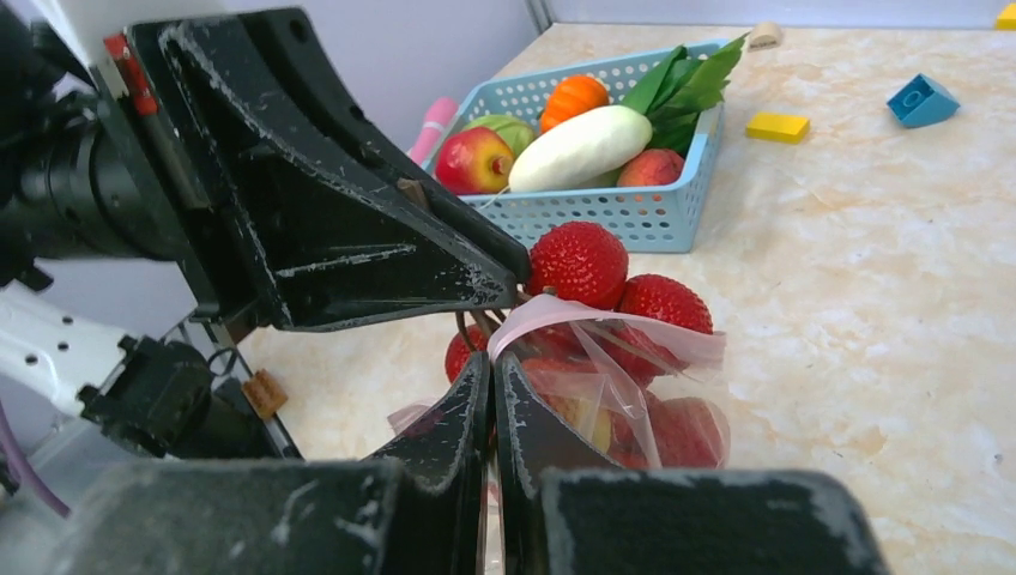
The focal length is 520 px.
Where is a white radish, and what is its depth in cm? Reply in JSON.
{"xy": [602, 138], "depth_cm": 42.9}
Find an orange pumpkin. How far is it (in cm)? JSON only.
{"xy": [580, 95], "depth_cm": 51.2}
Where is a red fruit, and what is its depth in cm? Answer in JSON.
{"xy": [576, 256], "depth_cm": 17.4}
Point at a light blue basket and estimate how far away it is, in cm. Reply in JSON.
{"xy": [651, 215], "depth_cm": 42.1}
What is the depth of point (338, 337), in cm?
57.2
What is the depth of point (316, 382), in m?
0.541
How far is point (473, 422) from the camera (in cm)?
9.4
